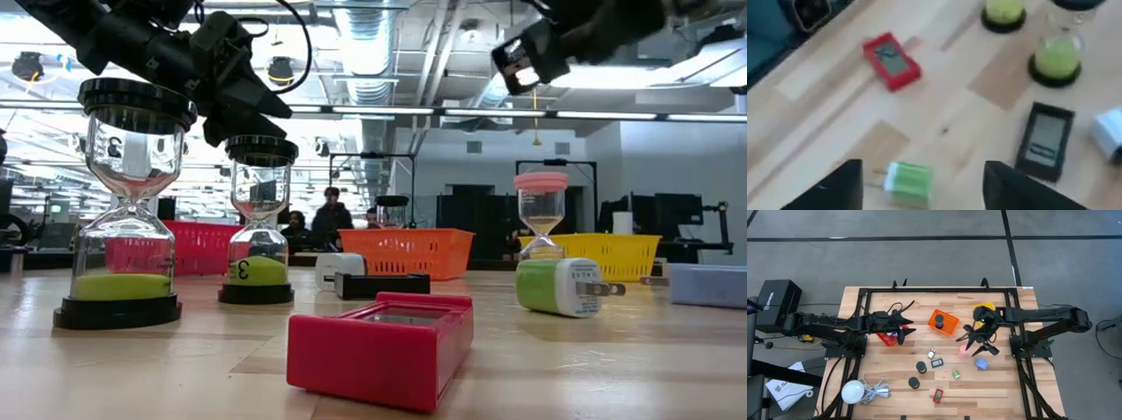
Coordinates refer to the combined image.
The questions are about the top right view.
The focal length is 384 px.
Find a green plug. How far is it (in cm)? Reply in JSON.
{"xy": [909, 183], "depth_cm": 28.5}
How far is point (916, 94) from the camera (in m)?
0.37
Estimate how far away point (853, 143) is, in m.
0.35
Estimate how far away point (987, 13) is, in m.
0.40
